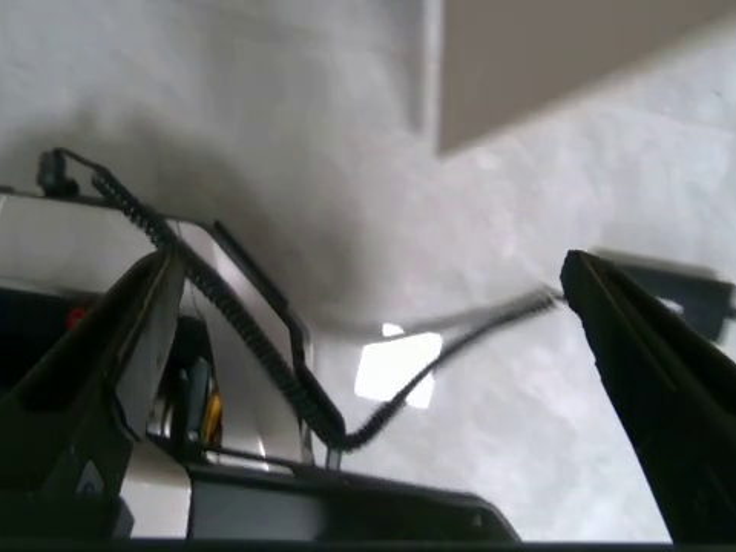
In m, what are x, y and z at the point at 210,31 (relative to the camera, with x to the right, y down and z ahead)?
(-0.218, -0.339, 0.679)

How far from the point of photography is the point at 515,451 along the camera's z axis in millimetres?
813

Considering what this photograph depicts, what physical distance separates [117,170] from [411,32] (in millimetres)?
460

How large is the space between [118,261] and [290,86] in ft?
1.161

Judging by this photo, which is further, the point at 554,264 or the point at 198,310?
the point at 554,264

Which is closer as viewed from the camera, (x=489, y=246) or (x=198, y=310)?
(x=198, y=310)

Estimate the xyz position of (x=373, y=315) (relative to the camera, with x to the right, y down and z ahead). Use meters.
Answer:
(0.007, 0.059, 0.763)

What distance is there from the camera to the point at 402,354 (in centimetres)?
77.6

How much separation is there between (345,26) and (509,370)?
22.01 inches

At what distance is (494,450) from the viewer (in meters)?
0.811

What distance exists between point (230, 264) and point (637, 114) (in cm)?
60.9

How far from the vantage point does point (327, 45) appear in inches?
27.20

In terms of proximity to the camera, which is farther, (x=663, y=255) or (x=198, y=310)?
(x=663, y=255)

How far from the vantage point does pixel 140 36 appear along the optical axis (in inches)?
26.51

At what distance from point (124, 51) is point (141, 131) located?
11.0cm

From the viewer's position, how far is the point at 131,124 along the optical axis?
0.690 meters

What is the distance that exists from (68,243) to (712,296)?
0.851m

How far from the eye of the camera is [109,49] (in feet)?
2.209

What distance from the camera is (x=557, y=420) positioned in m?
0.806

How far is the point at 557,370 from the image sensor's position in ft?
2.593

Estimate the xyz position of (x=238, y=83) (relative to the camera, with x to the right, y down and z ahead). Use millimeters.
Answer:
(-182, -270, 691)
